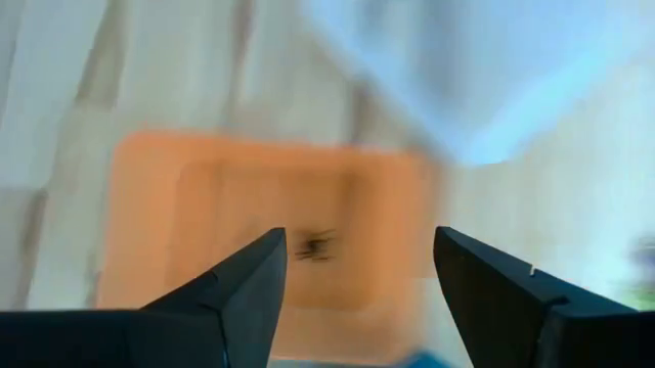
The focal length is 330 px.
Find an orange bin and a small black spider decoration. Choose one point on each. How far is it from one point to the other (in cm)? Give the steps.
Orange bin: pixel (206, 189), depth: about 26.6 cm
Small black spider decoration: pixel (317, 240), depth: about 26.9 cm
Difference in the image plane: about 9.9 cm
Depth difference = 26.9 - 26.6 = 0.3 cm
Straight-line distance = sqrt(difference in the image plane^2 + depth difference^2) = sqrt(9.9^2 + 0.3^2) = 9.9 cm
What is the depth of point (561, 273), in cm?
28.0
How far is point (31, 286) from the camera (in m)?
0.252
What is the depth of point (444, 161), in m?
0.280
